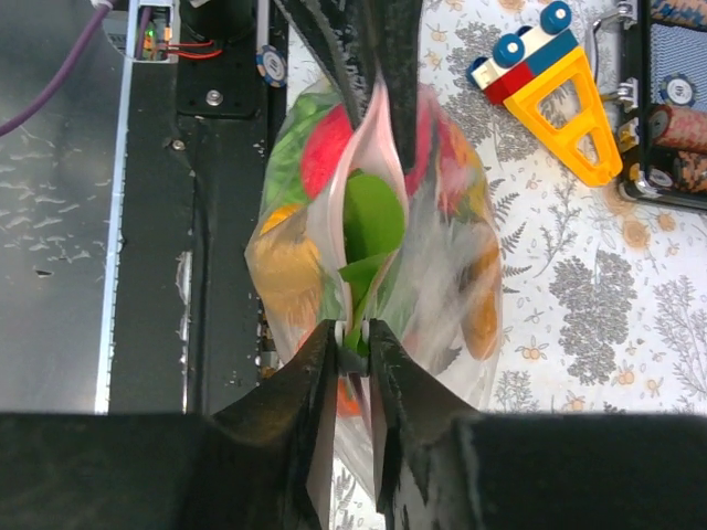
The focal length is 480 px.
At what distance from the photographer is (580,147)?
484 mm

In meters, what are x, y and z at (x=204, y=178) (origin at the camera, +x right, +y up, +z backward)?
(-0.132, 0.077, -0.427)

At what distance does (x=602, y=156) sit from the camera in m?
0.47

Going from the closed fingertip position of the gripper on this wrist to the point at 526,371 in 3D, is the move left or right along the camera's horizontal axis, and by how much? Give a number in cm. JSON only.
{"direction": "right", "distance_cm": 15.8}

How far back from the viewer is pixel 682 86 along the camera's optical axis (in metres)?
0.48

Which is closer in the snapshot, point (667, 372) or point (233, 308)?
point (233, 308)

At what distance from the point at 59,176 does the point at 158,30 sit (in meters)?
0.17

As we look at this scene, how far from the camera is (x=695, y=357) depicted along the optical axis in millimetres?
457

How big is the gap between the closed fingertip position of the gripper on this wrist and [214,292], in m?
0.28

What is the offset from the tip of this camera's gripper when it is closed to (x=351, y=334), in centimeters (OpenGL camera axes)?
(0.0, 0.1, 1.9)

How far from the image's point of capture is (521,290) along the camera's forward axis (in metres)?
0.45

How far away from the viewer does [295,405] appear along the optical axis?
8.0cm

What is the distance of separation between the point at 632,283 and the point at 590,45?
25.5 cm

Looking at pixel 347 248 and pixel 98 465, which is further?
pixel 347 248

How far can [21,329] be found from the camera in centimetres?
38.2

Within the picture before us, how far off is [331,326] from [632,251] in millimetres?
441

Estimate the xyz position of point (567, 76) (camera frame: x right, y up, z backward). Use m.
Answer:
(0.205, 0.180, -0.455)

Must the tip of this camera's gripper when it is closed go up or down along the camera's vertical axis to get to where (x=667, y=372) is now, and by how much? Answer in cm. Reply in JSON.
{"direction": "down", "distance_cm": 8.3}

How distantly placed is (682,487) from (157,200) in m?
0.44

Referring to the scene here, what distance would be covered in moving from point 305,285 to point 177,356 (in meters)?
0.29

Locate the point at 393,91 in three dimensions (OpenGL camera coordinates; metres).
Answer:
(0.010, 0.044, -0.120)

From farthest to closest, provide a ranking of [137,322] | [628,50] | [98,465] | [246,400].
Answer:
[628,50], [137,322], [246,400], [98,465]

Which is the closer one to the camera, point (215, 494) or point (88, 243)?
point (215, 494)

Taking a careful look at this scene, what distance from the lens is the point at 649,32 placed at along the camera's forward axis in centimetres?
47.7

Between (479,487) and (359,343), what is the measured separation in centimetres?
9.7

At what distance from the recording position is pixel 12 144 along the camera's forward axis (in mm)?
409

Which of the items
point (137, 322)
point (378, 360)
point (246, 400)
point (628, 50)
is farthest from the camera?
point (628, 50)
